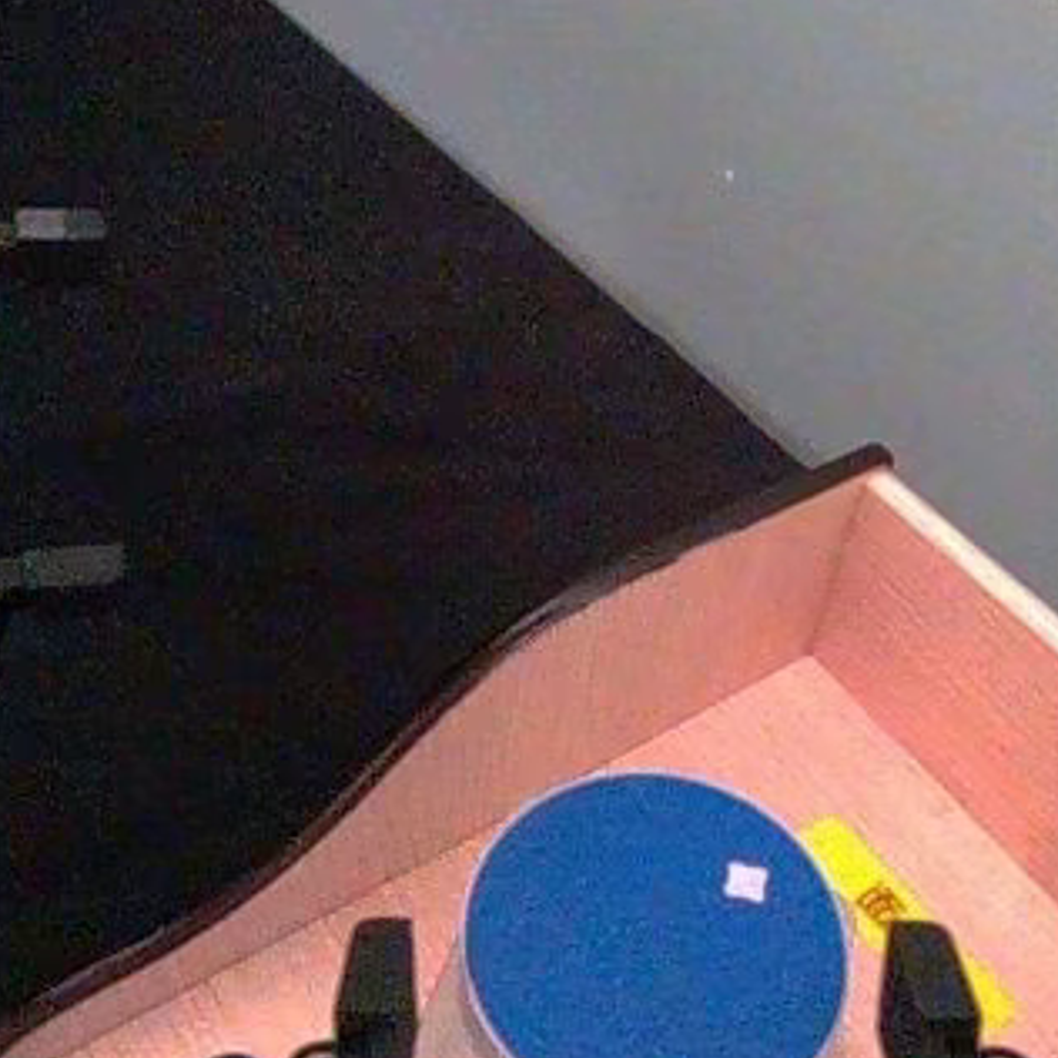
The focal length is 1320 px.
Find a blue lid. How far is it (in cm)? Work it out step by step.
Pixel: (654, 939)
Endpoints: (467, 950), (842, 950)
Apparent size = 842 - 467 = 375 px
Physical size: about 5.0 cm
Distance = focal length * physical size / apparent size = 1320 * 5.0 / 375 = 17.6 cm
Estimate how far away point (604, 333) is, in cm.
50.5
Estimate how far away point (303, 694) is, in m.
0.375
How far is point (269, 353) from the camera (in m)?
0.479
